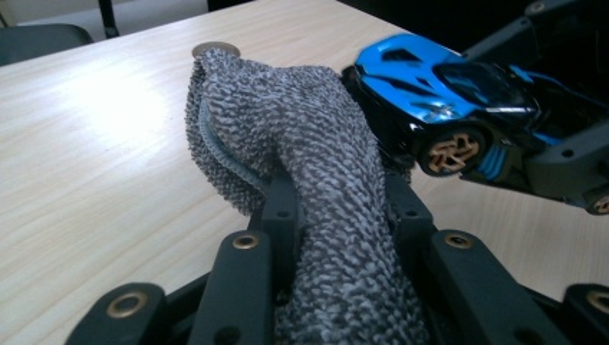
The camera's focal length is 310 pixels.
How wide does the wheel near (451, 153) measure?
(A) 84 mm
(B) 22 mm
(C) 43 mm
(B)
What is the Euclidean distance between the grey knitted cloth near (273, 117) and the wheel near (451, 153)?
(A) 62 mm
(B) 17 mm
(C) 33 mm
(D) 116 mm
(A)
